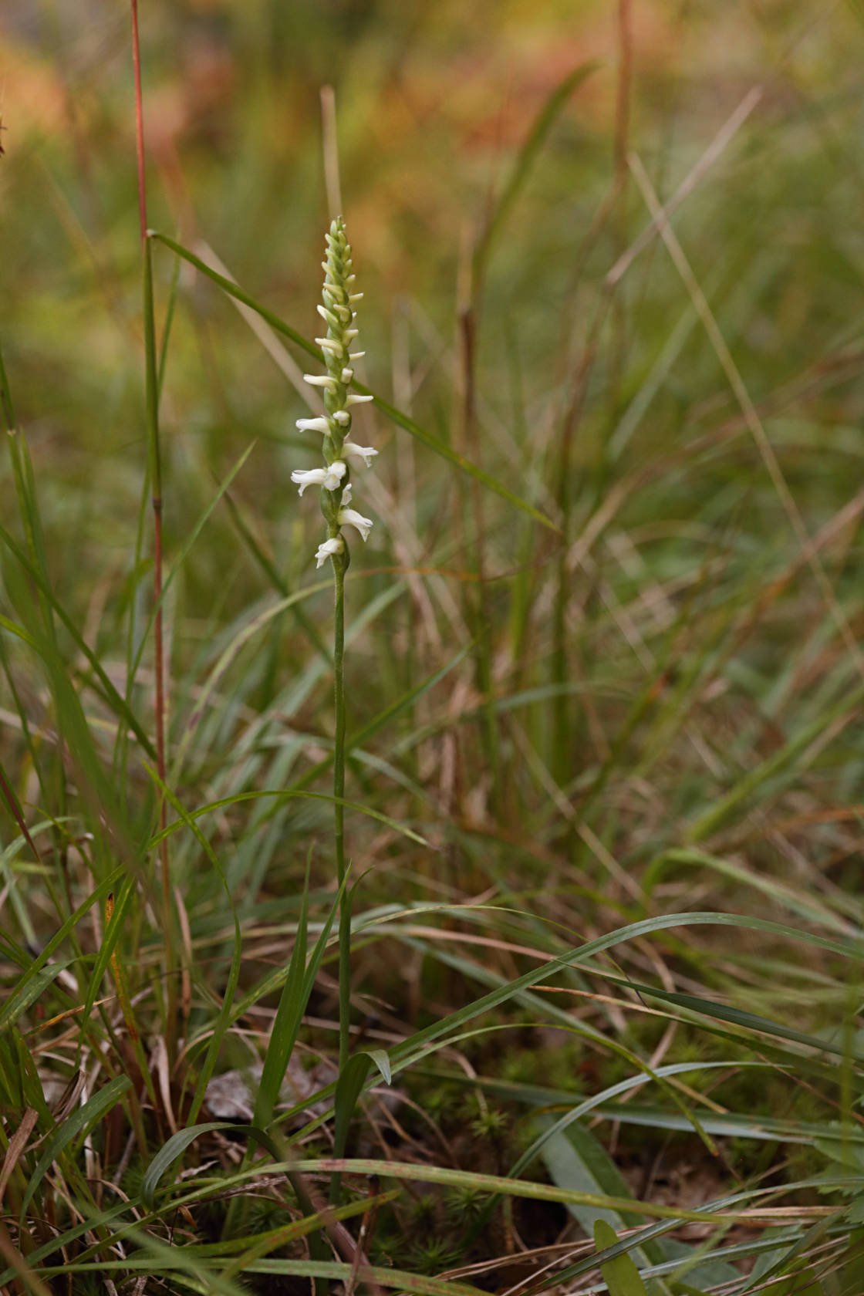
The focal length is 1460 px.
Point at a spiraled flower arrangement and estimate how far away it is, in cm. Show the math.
Position in the image: (337, 541)
Opposite edges: (337, 223), (343, 1065)
Size in the image = sqrt((343 - 337)^2 + (1065 - 223)^2) = 842 px
True size: about 21.1 cm
Depth = focal length * true size / size in the image = 1460 * 21.1 / 842 = 36.6 cm
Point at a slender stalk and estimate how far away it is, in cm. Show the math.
Position in the image: (341, 811)
Opposite edges: (337, 558), (341, 1072)
Size in the image = sqrt((341 - 337)^2 + (1072 - 558)^2) = 514 px
True size: about 13.3 cm
Depth = focal length * true size / size in the image = 1460 * 13.3 / 514 = 37.8 cm
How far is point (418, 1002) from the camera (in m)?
0.523
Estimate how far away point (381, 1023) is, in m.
0.520
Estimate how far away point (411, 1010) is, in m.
0.525
